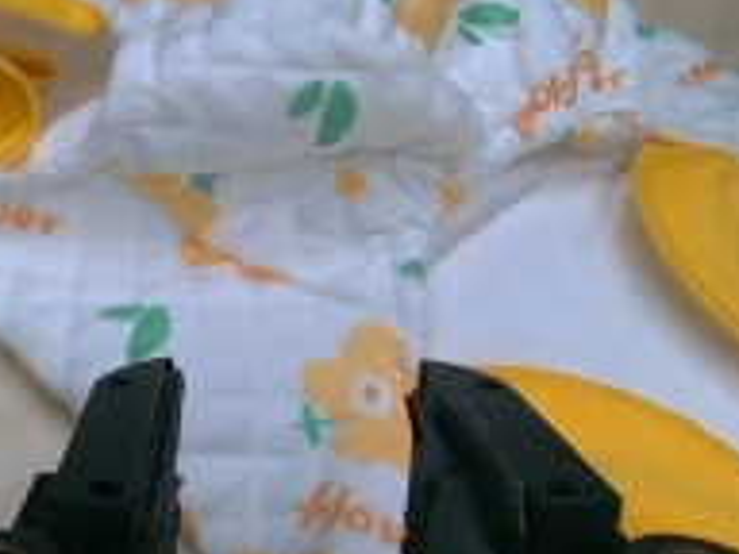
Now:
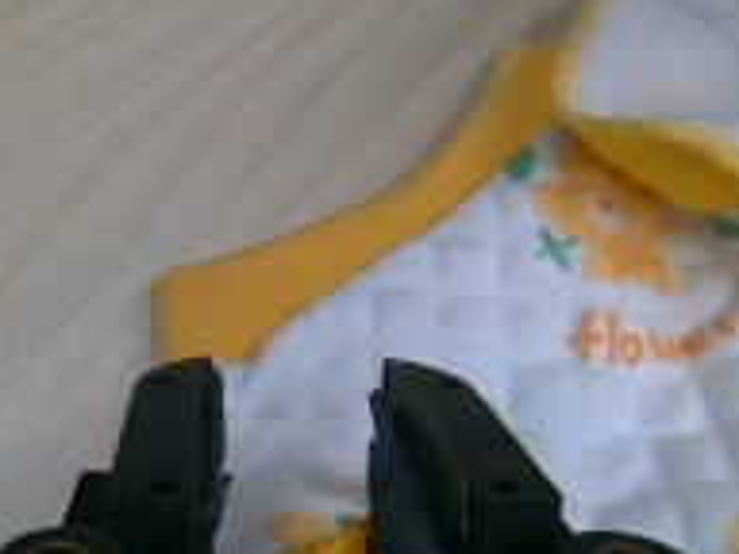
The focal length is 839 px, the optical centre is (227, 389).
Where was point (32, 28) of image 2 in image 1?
out of view
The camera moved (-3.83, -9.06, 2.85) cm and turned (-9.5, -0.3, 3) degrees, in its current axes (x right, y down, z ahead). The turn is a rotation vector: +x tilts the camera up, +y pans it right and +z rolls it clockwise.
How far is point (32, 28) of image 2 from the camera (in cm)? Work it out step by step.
Same point in image 1: out of view, so can't triangulate
Estimated depth: about 18.6 cm
